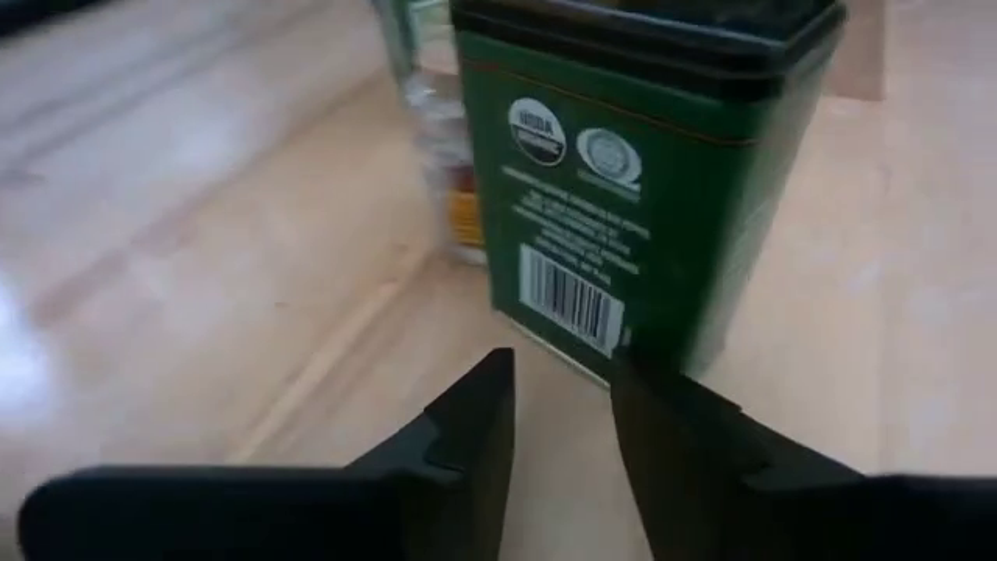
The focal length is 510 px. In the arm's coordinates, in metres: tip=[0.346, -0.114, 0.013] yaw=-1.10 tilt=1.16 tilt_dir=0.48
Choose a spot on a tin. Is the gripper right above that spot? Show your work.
Tin: pixel (639, 172)
Going straight down, the gripper lands at: (548, 408)
Error right in the picture ≈ 0.012 m
Error up in the picture ≈ -0.001 m
Picture right, in the arm's axes = (cos(yaw), sin(yaw)) = (cos(-1.10), sin(-1.10)) = (0.454, -0.891)
Picture up, in the arm's axes = (-sin(yaw), cos(yaw)) = (0.891, 0.454)
Move = error right · picture right + error up · picture up = 0.012 · (0.454, -0.891) + (-0.001) · (0.891, 0.454) = (0.005, -0.011) m
Goal = tip + move = (0.346, -0.114) + (0.005, -0.011) = (0.351, -0.125) m
Distance to move = √(0.005² + (-0.011)²) = 0.012 m
Lined up (within 0.02 m)? 0.012 < 0.02, so yes
